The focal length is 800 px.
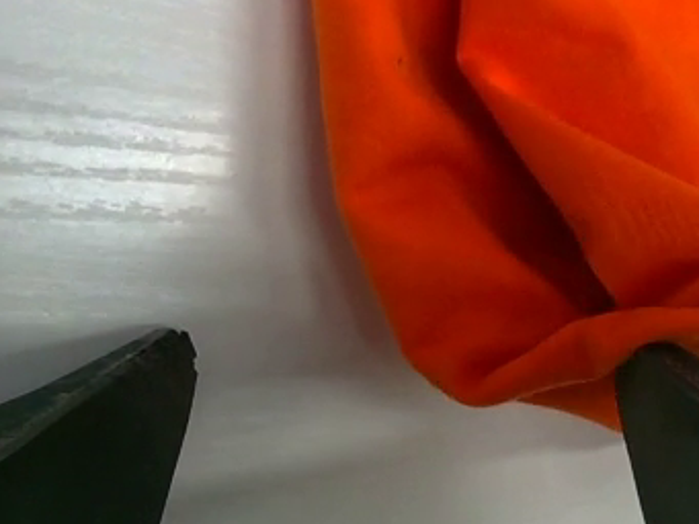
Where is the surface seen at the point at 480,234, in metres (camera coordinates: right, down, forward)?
(0.026, -0.005, 0.158)

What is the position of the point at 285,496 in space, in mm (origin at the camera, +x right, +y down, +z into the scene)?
(-13, 50, 173)

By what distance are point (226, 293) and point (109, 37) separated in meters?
0.051

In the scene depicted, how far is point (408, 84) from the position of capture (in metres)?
0.154

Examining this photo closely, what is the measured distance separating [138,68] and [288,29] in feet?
0.109

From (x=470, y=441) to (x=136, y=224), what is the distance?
4.31 inches

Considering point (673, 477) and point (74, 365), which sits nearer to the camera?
point (673, 477)

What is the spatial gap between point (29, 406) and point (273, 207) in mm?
69

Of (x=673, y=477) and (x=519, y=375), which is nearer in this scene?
(x=673, y=477)

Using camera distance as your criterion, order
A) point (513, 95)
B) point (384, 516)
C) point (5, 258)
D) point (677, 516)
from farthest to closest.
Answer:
point (384, 516), point (513, 95), point (5, 258), point (677, 516)

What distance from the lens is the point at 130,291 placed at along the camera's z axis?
14.6cm

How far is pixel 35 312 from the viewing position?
0.446ft

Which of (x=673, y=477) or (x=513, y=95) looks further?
(x=513, y=95)

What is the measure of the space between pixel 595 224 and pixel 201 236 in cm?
7.3

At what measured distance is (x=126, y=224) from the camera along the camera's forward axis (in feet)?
0.473

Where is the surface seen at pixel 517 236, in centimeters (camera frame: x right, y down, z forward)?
(3.4, -0.5, 16.1)

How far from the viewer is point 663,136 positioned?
158mm

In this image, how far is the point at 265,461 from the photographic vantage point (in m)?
0.169

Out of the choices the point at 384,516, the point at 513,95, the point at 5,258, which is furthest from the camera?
the point at 384,516

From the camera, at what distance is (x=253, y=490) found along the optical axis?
16.7cm

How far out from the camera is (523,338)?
156 millimetres

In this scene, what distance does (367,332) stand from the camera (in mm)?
183
